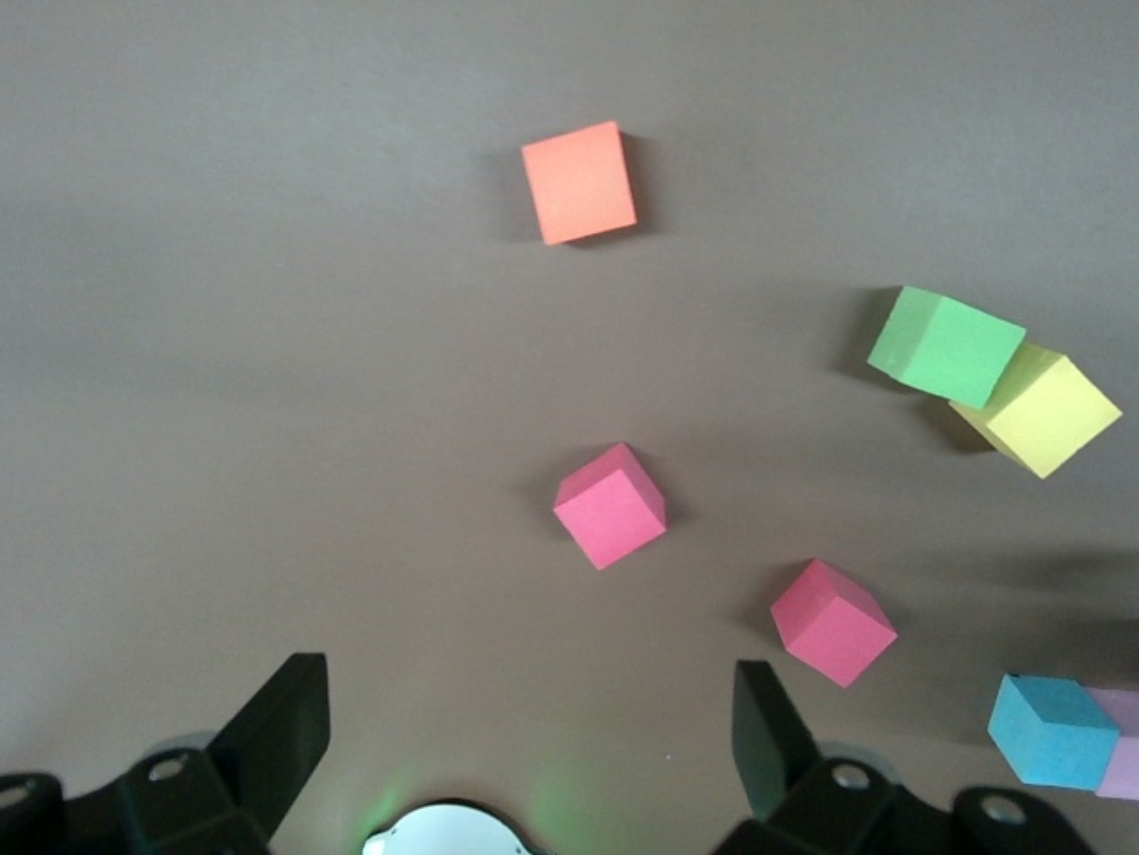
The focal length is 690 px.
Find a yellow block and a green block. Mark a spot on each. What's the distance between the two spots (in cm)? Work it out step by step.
Yellow block: pixel (1045, 410), depth ~ 45.2 cm
Green block: pixel (947, 348), depth ~ 44.5 cm
Offset across the image ~ 8.0 cm
Depth offset = 45.2 - 44.5 = 0.7 cm
Straight-line distance = sqrt(offset across the image**2 + depth offset**2) = sqrt(8.0**2 + 0.7**2) = 8.0 cm
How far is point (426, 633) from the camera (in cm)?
61.8
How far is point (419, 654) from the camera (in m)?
0.63
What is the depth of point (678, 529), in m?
0.57
